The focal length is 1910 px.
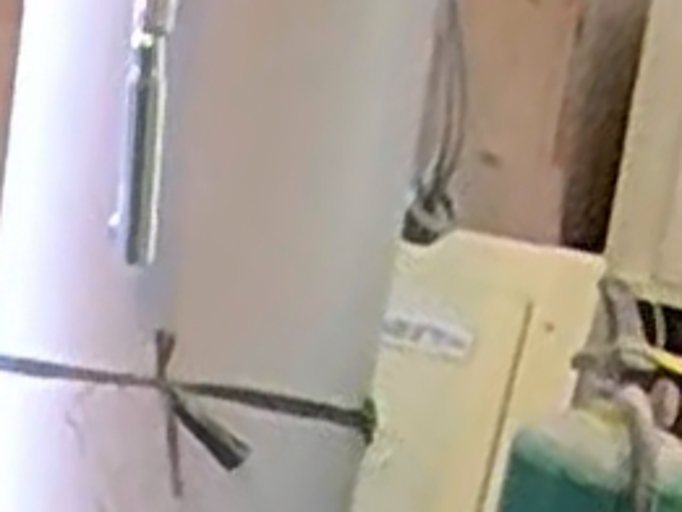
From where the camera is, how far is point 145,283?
1262 millimetres

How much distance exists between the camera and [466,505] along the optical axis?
1626 mm

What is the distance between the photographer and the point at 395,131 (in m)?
1.34

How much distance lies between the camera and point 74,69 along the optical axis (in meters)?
1.26

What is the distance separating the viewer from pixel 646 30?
1.72m

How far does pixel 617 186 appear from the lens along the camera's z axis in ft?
5.92

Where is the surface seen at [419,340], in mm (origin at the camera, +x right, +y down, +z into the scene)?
(69, 75, 1707)

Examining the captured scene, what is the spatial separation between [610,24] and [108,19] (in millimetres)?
613

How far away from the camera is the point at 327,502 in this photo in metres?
1.39

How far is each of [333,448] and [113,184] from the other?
0.27m

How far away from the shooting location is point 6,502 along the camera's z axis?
1475 mm

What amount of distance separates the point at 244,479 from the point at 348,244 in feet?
0.57

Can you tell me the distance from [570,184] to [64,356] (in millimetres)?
598

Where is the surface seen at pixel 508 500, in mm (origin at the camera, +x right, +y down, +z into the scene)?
(134, 197, 1552)

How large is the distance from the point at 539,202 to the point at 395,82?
1.540ft

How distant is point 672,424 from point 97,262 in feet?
1.50

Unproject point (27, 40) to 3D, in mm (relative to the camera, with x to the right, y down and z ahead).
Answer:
(-217, -150, 1323)

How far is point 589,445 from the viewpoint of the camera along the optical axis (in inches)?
55.39
